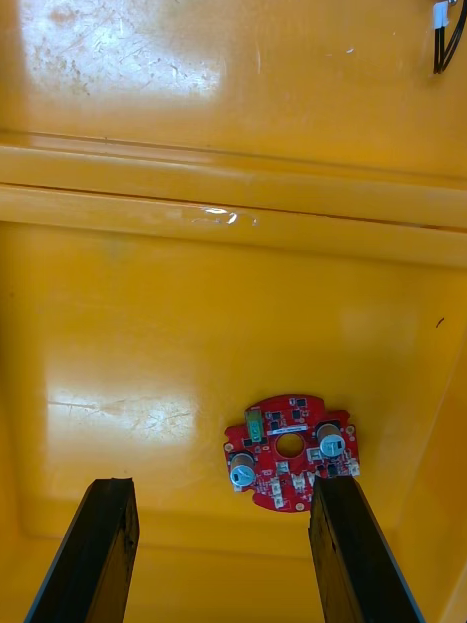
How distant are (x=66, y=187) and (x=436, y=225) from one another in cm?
15.2

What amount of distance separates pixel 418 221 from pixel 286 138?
88mm

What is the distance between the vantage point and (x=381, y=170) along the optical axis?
0.701 feet

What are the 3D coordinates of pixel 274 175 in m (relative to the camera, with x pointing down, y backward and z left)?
(-0.054, -0.155, -0.016)

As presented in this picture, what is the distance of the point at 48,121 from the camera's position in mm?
206

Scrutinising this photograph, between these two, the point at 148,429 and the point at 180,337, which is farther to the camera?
the point at 148,429

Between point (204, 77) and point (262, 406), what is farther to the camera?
point (262, 406)

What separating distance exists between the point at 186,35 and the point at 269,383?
0.673ft

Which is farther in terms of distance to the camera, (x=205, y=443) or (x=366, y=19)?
(x=205, y=443)

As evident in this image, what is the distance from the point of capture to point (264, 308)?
24.4 cm

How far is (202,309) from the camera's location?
24.5cm

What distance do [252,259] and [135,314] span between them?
0.08 m

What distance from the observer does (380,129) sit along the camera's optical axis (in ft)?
0.68

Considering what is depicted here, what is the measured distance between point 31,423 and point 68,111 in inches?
8.25

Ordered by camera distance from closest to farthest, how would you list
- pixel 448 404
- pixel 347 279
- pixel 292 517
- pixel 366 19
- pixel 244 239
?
pixel 244 239 → pixel 366 19 → pixel 347 279 → pixel 448 404 → pixel 292 517

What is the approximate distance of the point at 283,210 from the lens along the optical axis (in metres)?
0.16

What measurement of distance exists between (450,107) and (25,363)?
295 mm

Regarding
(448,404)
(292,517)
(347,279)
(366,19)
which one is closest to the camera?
(366,19)

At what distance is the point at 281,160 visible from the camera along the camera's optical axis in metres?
0.21

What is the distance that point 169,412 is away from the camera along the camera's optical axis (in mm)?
273

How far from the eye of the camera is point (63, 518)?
1.033 ft

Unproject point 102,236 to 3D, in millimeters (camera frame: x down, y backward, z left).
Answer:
(-44, -228, 77)

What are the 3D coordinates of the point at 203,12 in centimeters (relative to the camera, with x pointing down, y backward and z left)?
(-14.7, -18.8, 1.5)
